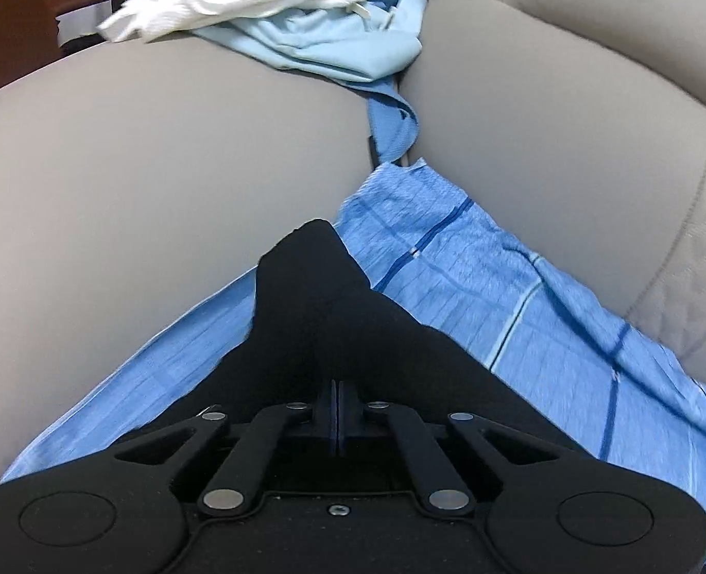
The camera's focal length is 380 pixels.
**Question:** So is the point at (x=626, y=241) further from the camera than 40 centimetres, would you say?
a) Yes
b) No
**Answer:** b

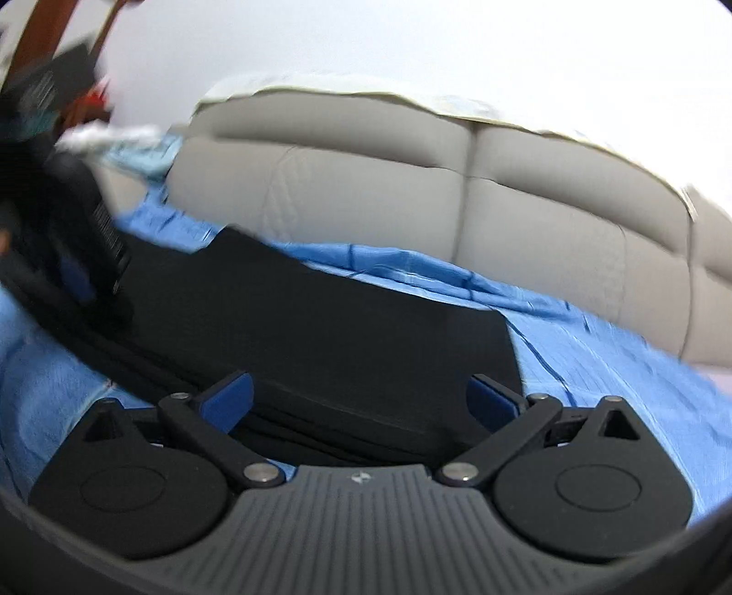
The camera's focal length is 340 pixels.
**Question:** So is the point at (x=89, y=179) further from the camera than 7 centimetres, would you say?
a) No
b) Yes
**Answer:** b

